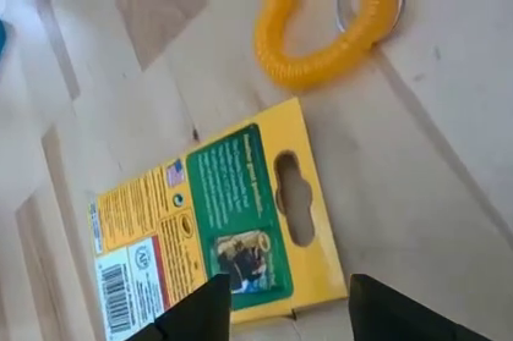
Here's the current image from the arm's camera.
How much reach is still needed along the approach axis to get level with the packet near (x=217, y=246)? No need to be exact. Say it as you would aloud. Three centimetres
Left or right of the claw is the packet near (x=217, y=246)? Left
